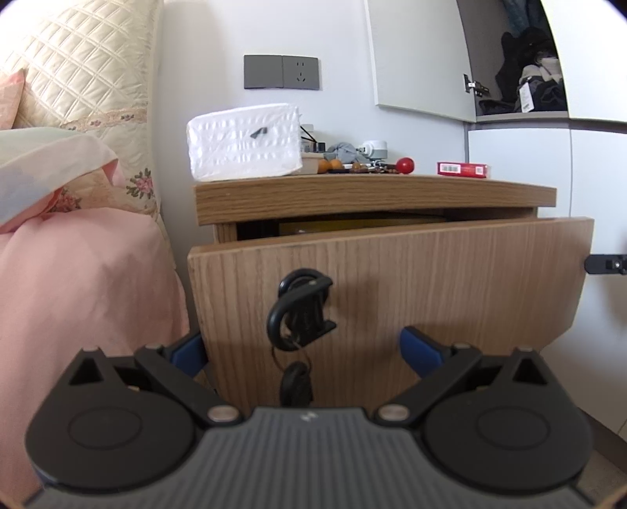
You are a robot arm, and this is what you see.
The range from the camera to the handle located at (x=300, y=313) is 10.5 cm.
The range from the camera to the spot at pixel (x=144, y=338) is 21.7 cm.
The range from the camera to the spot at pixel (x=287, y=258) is 11.5 cm.
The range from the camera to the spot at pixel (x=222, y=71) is 49.5 cm.
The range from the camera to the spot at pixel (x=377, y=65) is 57.1 cm.
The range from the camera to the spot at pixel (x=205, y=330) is 11.2 cm.
